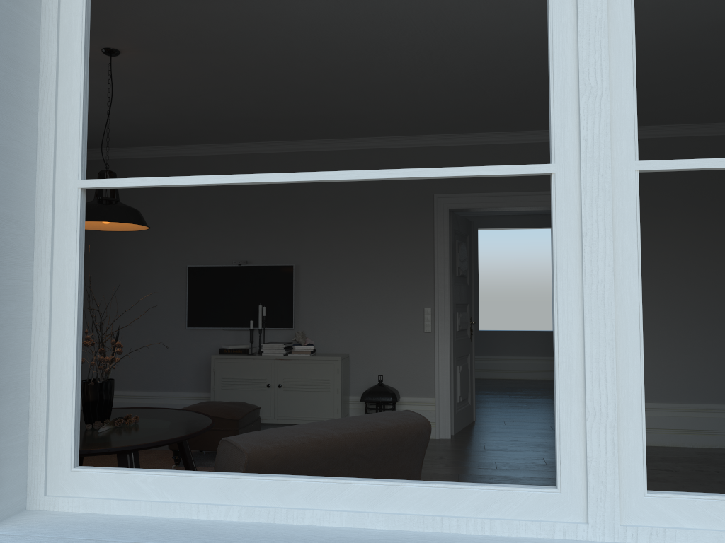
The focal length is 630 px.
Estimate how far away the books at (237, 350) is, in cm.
568.6
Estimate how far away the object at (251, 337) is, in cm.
551.3
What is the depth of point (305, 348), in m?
5.498
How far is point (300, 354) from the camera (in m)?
5.499
